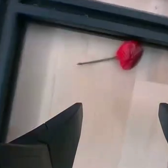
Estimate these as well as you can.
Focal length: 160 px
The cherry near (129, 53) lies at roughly 4.7 inches from the camera.
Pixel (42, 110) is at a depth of 5.4 inches.
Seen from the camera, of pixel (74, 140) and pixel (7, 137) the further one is pixel (7, 137).
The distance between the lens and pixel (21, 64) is 5.4 inches.
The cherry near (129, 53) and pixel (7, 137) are 4.7 inches apart.
